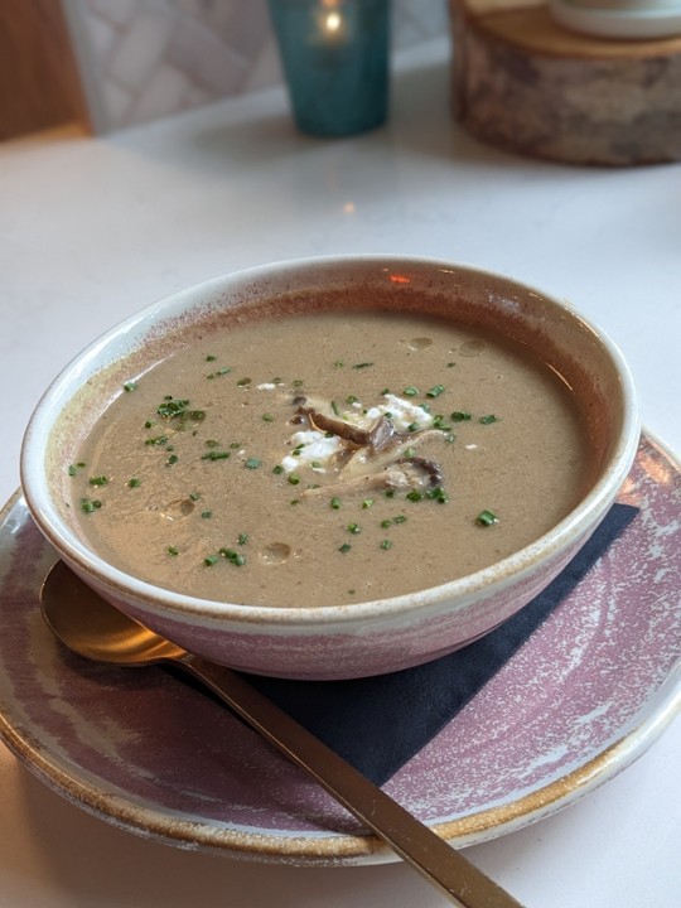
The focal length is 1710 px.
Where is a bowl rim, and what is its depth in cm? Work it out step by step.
Pixel: (318, 612)
Endpoints: (25, 481), (631, 455)
Size in the image = √((631 − 25)² + (481 − 455)²) = 607 px
True size ≈ 15.3 cm
Depth = focal length × true size / size in the image = 1710 × 15.3 / 607 = 43.1 cm
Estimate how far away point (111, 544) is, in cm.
47.5
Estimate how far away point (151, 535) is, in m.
0.475
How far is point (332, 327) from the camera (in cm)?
56.6
